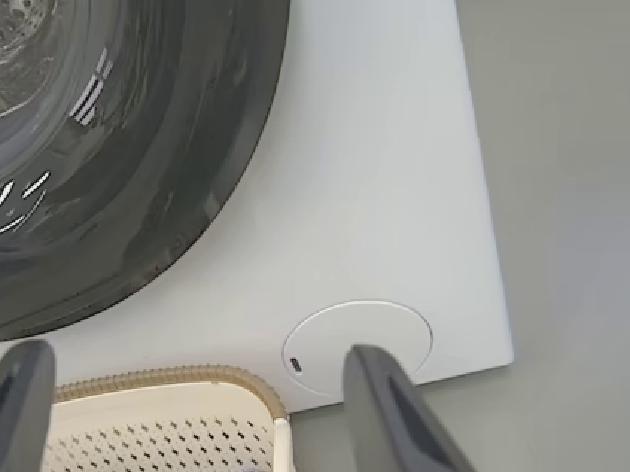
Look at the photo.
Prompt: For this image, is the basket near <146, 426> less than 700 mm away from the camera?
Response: yes

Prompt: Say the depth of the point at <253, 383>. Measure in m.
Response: approx. 0.470 m

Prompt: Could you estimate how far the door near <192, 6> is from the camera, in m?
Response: approx. 0.326 m

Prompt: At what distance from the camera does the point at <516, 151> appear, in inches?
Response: approx. 30.3 in

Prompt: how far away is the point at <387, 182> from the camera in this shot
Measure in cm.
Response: approx. 44.4 cm

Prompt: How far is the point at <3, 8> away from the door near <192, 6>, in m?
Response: approx. 0.136 m

